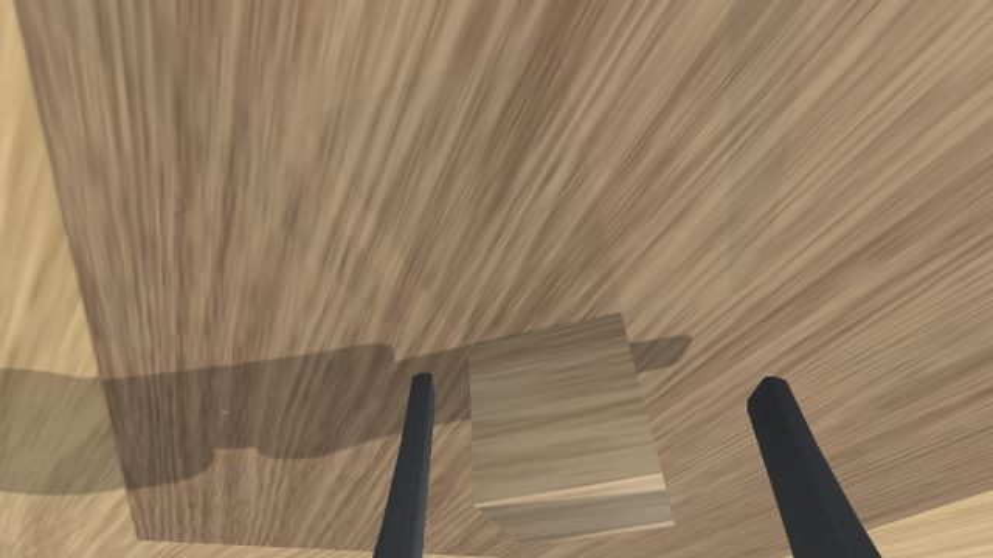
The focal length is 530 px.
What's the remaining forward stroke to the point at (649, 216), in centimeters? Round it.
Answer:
The point at (649, 216): 1 centimeter.
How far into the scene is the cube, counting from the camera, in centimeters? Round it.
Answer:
Roughly 11 centimeters from the viewpoint.
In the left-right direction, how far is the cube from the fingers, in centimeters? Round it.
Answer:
Close to 1 centimeter to the left.
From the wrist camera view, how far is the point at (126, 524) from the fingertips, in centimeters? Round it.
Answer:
Around 22 centimeters to the point at (126, 524).
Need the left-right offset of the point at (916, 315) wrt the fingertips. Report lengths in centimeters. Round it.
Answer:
8 centimeters to the right, more or less.
